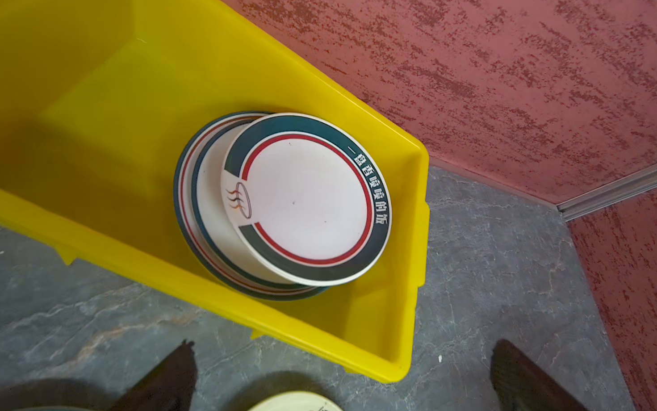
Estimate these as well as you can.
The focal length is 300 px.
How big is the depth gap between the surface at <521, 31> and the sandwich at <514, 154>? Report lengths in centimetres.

no sandwich in this image

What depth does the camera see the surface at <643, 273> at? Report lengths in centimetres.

59.0 centimetres

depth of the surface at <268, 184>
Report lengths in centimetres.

30.1 centimetres

